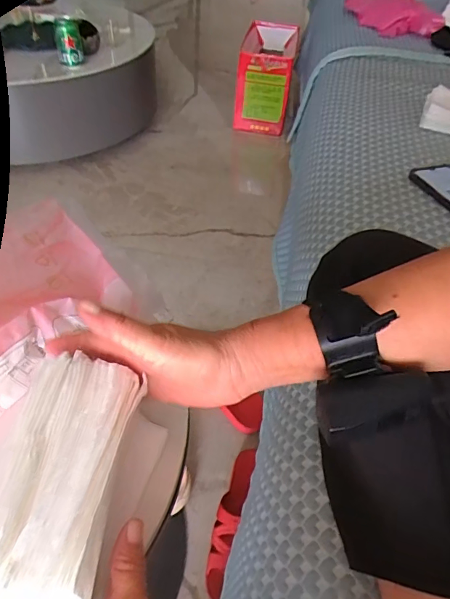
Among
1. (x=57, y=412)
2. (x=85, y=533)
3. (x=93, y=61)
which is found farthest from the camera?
(x=93, y=61)

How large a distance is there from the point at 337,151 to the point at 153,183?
0.76 m

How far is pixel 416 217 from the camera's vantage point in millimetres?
571

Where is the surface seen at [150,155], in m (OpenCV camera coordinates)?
(-0.261, -0.505, 1.488)

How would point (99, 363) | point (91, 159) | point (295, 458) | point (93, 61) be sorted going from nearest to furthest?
point (99, 363), point (295, 458), point (93, 61), point (91, 159)

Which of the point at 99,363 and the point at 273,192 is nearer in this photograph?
the point at 99,363

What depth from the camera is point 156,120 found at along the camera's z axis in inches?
63.09

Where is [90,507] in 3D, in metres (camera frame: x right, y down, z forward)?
(-0.075, 0.116, 0.236)

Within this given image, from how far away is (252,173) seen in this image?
4.877 feet

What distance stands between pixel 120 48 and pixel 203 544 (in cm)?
144.9

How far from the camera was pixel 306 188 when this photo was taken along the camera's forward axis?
0.73 meters

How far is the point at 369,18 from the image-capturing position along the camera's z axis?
1199mm

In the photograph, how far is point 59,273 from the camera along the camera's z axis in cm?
41.4

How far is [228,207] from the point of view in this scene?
130.9 cm

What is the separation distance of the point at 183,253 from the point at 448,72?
80.1 cm

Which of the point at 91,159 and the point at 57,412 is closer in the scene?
the point at 57,412

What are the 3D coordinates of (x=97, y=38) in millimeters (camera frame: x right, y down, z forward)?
(-383, -784, 1276)

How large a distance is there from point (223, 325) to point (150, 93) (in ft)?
3.28

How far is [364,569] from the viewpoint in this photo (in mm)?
310

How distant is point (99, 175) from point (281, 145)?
686 mm

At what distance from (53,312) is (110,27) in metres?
1.31

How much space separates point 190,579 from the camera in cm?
63.6

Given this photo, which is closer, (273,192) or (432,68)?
(432,68)
